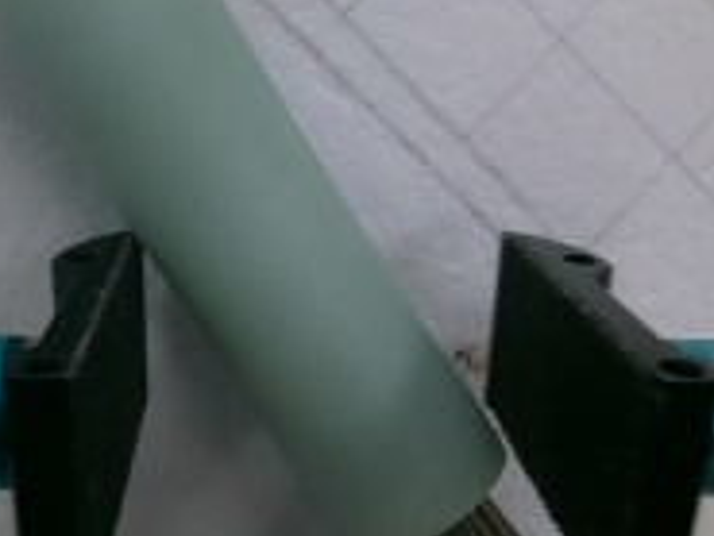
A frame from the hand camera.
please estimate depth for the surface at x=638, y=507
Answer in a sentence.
Its depth is about 7.3cm.
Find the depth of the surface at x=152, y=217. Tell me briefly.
About 8.4cm.
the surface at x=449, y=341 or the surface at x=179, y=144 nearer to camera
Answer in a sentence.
It looks like the surface at x=179, y=144 is nearer.
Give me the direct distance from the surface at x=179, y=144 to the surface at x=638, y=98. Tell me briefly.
Looks like 6.9cm.
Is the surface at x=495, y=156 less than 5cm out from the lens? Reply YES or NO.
NO.
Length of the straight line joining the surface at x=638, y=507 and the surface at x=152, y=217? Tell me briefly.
5.2cm or so.
